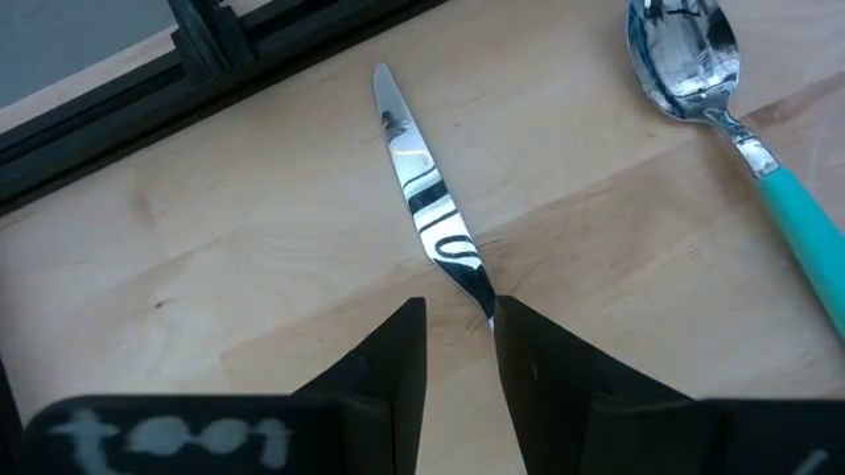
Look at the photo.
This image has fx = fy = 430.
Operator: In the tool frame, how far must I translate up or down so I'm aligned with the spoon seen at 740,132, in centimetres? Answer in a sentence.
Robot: For the arm to point straight at the spoon seen at 740,132, its up/down shift in the tool frame is 4.0 cm up.
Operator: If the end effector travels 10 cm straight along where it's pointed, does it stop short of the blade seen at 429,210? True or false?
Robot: False.
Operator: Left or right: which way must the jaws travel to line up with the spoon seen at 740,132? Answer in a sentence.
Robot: Relative to the end effector, the spoon seen at 740,132 falls on the right.
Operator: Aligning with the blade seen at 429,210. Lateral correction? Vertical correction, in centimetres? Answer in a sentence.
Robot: Getting the TCP in line with the blade seen at 429,210 takes 0.9 cm to the left and 0.9 cm up.
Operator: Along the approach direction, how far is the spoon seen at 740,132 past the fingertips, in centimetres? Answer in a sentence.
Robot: The remaining forward travel before the fingers are even with the spoon seen at 740,132 is 6.5 cm.
